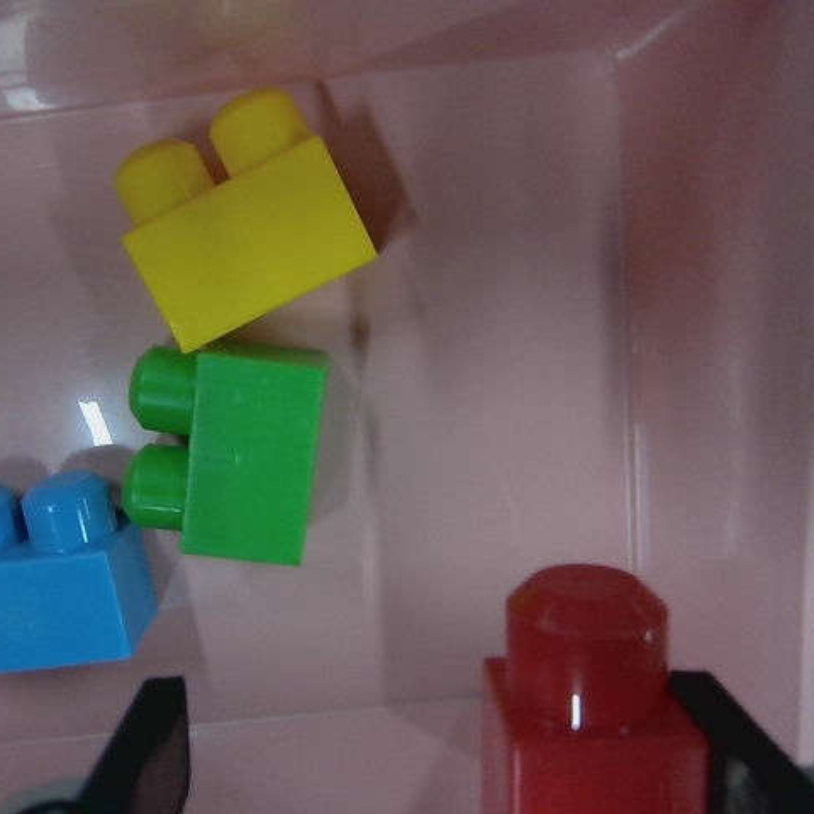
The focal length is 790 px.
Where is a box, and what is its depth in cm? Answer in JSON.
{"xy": [577, 343], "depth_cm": 25.6}
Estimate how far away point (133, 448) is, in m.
0.263
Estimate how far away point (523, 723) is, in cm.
12.7
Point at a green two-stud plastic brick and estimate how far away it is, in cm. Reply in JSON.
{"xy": [231, 490], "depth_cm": 23.3}
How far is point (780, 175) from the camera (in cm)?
16.3
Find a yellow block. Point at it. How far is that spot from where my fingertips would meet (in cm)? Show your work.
Where the fingertips would meet: pixel (423, 692), depth ≈ 16.0 cm
Yellow block: pixel (223, 253), depth ≈ 21.8 cm
Forward = object depth - fingertip depth = 21.8 - 16.0 = 5.8 cm
Right of the fingertips ≈ -5.1 cm
Down from the fingertips ≈ -10.1 cm
Total distance = √(forward² + right² + down²) = √(5.8² + (-5.1)² + (-10.1)²) = 12.7 cm
